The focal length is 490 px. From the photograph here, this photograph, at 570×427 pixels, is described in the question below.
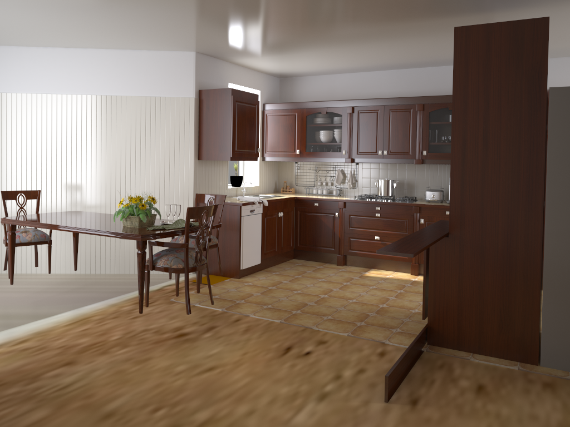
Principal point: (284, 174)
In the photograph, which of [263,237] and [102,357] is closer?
[102,357]

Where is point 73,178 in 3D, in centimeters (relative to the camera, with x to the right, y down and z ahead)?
(-229, 4, 534)

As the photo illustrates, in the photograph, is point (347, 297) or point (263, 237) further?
point (263, 237)

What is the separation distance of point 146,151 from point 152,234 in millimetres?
2222

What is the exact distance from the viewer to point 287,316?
13.2ft

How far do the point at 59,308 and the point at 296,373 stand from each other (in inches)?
89.9

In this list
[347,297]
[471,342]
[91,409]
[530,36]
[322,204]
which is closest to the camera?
[91,409]

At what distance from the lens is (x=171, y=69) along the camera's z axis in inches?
212

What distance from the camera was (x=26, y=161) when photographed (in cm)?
530

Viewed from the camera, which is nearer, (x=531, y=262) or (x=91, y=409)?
(x=91, y=409)

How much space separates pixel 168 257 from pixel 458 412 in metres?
2.06

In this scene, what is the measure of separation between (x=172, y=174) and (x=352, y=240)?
2.26 meters

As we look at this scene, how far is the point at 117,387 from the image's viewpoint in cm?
273

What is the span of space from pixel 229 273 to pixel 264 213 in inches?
31.5

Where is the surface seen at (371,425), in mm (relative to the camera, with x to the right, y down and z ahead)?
(417, 1219, 2388)

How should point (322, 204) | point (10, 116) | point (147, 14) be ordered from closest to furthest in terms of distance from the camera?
point (147, 14), point (10, 116), point (322, 204)

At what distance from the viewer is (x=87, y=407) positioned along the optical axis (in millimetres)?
2508

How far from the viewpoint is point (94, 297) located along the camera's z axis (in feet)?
14.7

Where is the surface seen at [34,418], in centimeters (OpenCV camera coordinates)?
(-122, 119, 239)

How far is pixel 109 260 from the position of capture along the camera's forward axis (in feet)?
17.7

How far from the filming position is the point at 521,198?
3.13 meters

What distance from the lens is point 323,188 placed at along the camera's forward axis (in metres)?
6.62

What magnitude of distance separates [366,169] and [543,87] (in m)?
3.45
